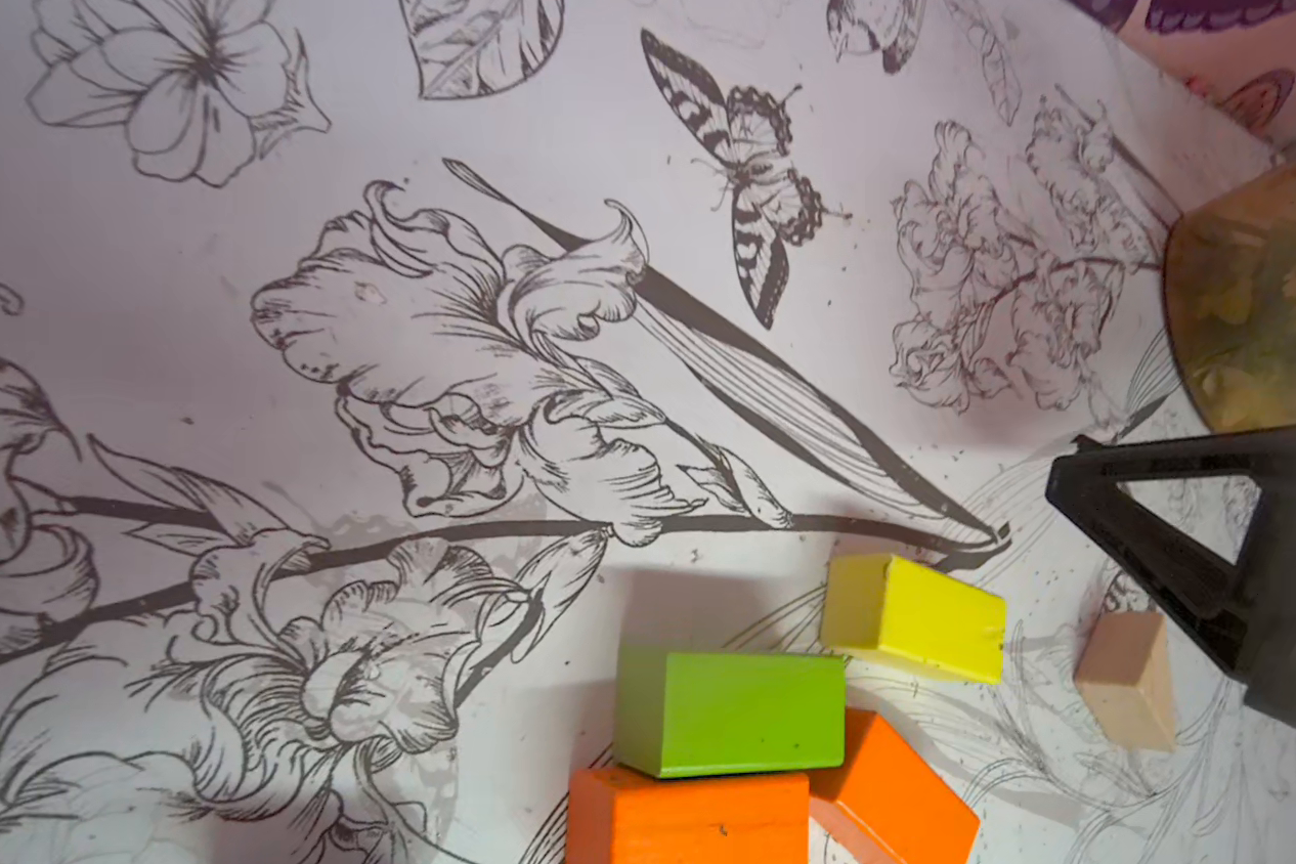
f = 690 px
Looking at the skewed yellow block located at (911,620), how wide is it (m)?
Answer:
about 0.033 metres
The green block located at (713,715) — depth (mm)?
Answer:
about 181 millimetres
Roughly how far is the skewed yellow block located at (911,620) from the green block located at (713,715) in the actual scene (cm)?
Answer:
about 8.0 centimetres
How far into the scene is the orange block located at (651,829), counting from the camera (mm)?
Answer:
about 168 millimetres
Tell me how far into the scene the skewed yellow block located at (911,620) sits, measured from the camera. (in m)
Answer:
about 0.225 metres
